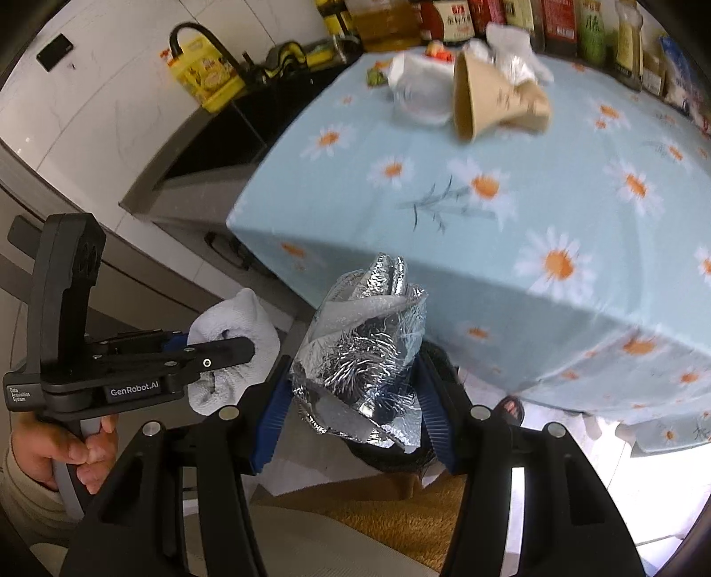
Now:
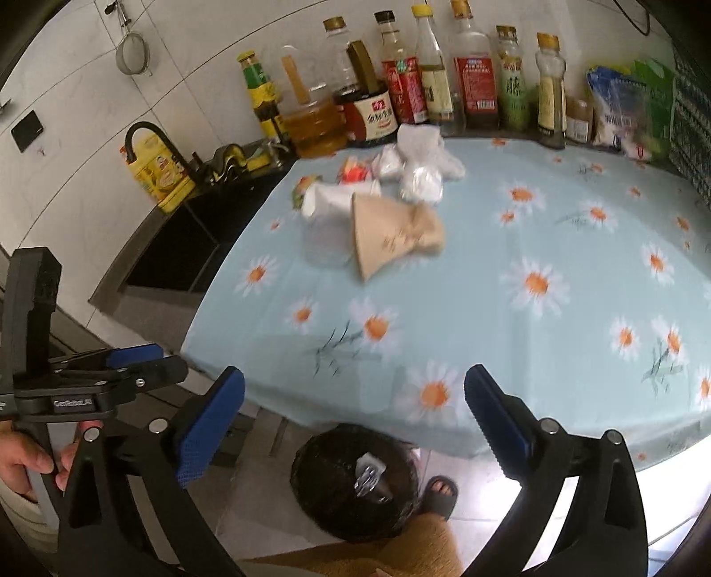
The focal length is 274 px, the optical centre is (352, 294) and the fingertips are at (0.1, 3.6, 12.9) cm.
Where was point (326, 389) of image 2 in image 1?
[429, 245]
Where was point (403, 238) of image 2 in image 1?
[518, 98]
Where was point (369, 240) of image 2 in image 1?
[482, 91]
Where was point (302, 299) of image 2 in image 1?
[390, 157]
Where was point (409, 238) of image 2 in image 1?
[523, 100]
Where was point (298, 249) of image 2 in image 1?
[380, 116]
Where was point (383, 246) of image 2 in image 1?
[497, 100]
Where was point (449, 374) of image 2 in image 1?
[571, 245]
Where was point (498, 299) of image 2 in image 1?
[604, 188]
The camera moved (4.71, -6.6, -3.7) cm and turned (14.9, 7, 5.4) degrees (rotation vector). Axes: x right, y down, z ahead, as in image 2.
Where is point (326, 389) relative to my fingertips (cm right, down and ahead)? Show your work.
In image 1: (429, 245)
Lens distortion: too large to triangulate
Depth by eye ≈ 21.1 cm
Right of the camera ≈ -2.1 cm
Down from the camera ≈ 7.6 cm
From the fingertips = (right, down, depth) - fingertips = (-2.1, 7.6, 21.1) - (0.1, 3.6, 12.9) = (-2.2, 4.0, 8.2) cm
Would the fingertips close on that exact spot? no
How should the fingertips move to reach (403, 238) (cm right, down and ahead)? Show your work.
In image 1: (518, 98)
Lens distortion: too large to triangulate
Depth by eye ≈ 21.3 cm
Right of the camera ≈ 4.1 cm
Down from the camera ≈ -4.5 cm
From the fingertips = (right, down, depth) - fingertips = (4.1, -4.5, 21.3) - (0.1, 3.6, 12.9) = (4.0, -8.1, 8.4) cm
Would the fingertips close on that exact spot? no
